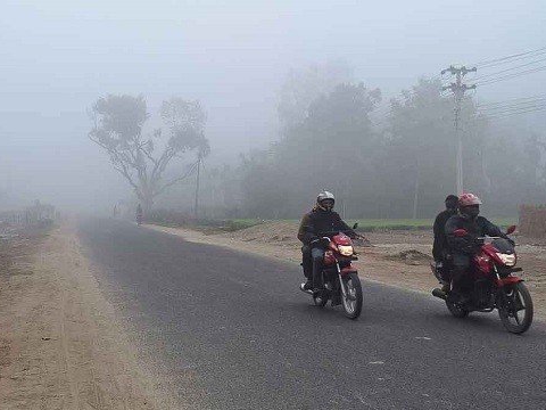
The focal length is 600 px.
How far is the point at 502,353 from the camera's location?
5.99m

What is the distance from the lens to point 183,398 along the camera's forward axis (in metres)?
4.85

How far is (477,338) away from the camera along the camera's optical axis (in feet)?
22.0

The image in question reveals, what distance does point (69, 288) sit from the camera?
1171 cm

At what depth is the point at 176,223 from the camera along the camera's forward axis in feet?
189

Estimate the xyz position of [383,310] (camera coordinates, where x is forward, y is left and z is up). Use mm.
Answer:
(8682, -1622, -1538)

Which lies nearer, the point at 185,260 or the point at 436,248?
the point at 436,248

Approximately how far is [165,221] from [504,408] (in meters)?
60.4

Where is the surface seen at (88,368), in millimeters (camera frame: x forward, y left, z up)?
(5865, 1786, -1579)

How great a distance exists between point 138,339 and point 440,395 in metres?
3.76

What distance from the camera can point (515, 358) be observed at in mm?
5791

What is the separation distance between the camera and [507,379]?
504 cm

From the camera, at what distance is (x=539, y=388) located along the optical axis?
4792mm

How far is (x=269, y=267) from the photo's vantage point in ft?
51.8

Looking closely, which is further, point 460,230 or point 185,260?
point 185,260

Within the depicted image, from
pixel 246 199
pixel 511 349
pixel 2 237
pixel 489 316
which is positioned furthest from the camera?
pixel 246 199

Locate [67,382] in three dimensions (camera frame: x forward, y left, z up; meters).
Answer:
(5.39, 1.82, -1.57)

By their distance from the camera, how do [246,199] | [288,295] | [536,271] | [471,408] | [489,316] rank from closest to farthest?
[471,408] < [489,316] < [288,295] < [536,271] < [246,199]

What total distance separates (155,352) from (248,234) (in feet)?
93.9

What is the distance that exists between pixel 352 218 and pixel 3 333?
2313 inches

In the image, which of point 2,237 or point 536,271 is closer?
point 536,271

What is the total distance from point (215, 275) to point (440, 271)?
6.55 m

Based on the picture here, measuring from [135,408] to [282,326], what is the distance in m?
3.14
